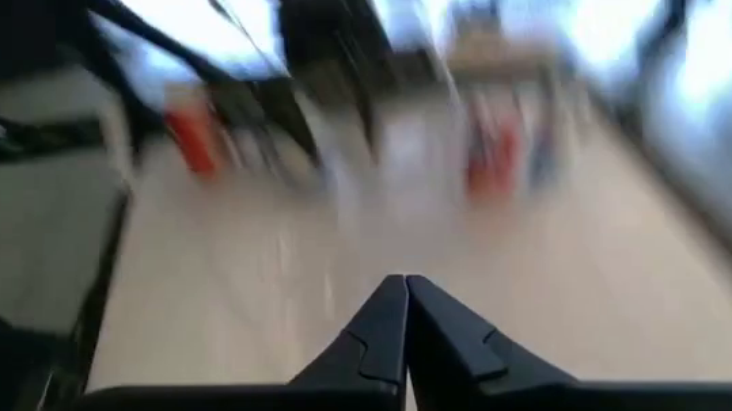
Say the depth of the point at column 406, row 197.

Estimated at 582 mm.

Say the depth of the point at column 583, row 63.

Estimated at 719 mm.

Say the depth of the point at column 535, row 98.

Estimated at 540 mm.

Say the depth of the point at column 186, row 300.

Estimated at 507 mm.

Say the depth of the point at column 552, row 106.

Estimated at 534 mm.

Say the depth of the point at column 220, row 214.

Estimated at 589 mm.

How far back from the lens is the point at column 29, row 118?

Roughly 744 mm.

